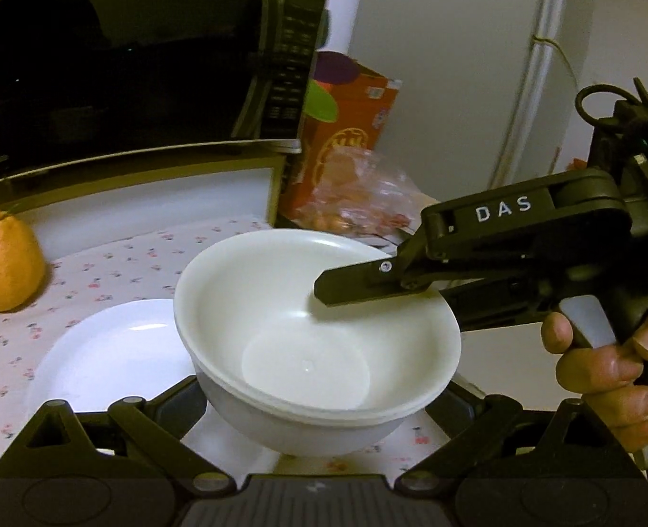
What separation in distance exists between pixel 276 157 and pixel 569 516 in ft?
1.76

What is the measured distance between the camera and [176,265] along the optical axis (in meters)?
0.36

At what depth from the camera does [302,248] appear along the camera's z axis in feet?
0.56

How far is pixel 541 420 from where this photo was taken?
0.08 meters

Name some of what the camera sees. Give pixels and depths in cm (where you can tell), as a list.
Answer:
- black glass-fronted microwave (118, 62)
- orange fruit (4, 265)
- white refrigerator (460, 82): 63.1 cm
- orange carton (345, 129): 66.3 cm

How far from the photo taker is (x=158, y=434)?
7.0 centimetres

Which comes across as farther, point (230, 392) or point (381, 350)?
point (381, 350)

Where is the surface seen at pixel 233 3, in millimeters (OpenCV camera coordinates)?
(-92, -280, 293)

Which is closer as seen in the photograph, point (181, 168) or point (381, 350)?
point (381, 350)

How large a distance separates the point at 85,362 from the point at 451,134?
0.73 metres

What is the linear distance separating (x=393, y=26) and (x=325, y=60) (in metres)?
0.37

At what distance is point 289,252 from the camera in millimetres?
170

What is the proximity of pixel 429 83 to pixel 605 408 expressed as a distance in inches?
29.06

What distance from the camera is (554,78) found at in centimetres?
54.2

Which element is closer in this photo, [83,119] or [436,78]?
[83,119]

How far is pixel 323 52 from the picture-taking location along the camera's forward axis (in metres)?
0.46

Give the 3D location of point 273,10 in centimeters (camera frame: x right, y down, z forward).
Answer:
(-5.4, -28.8, 32.3)

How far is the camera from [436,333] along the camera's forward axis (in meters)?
0.13
